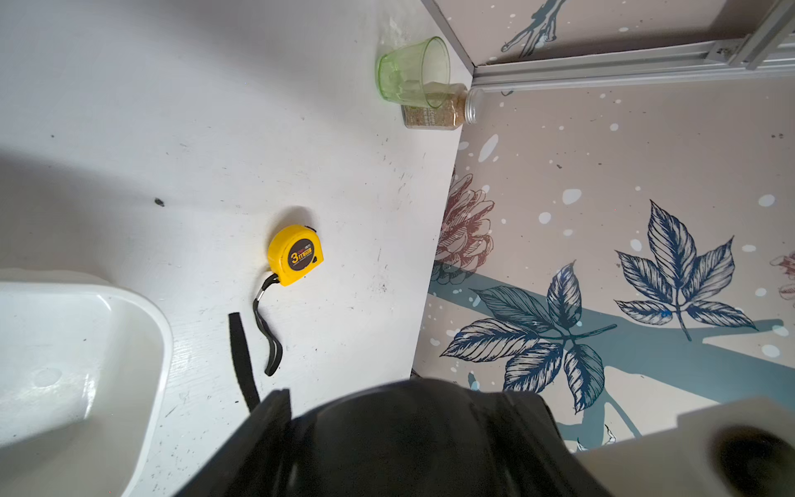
Distance of the yellow tape measure at (296, 254) from the gripper fingertips?
About 9.2 inches from the yellow tape measure at (296, 254).
